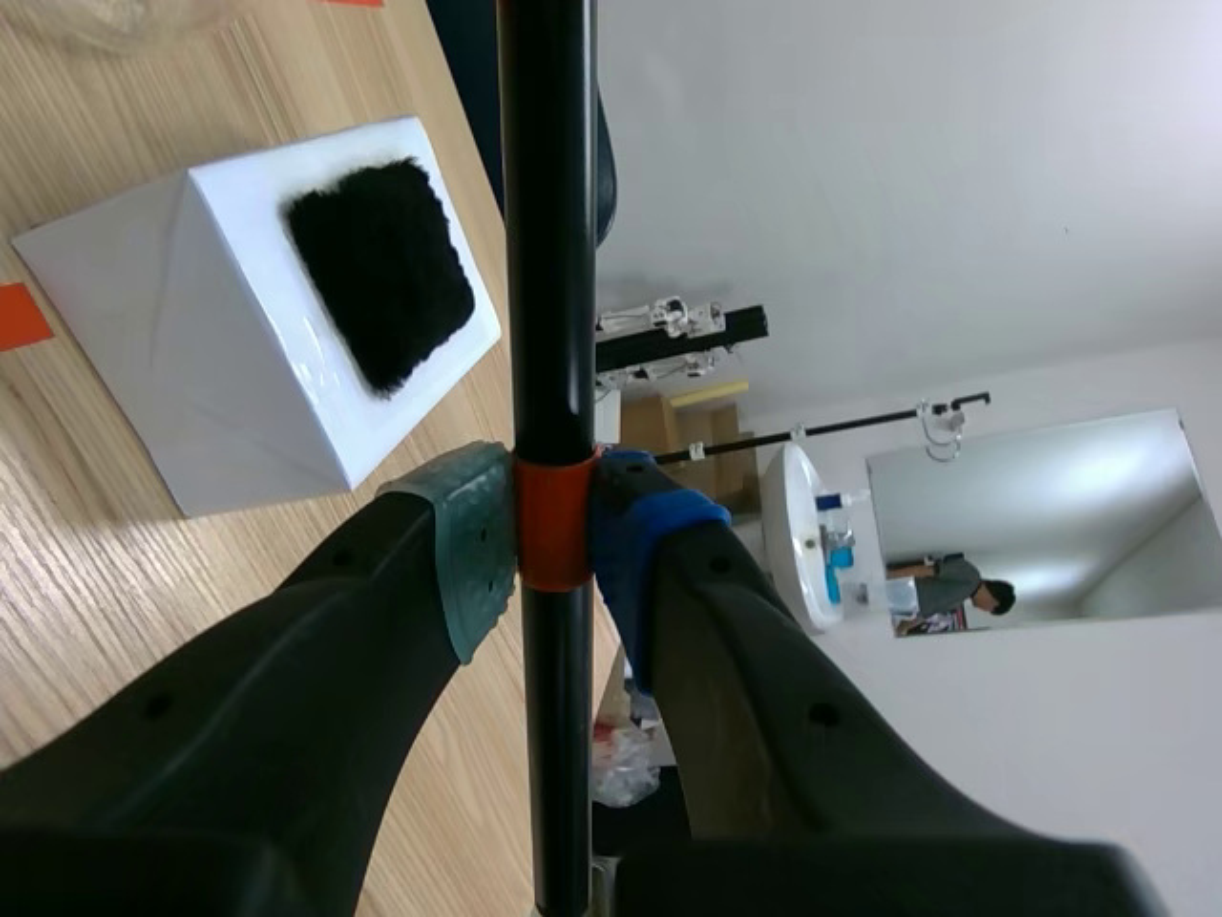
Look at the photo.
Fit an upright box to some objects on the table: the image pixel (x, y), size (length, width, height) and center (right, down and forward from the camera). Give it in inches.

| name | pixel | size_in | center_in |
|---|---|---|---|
| white box | [188, 293] | [5.8, 4.2, 3.3] | [-5.0, -2.6, 12.1] |

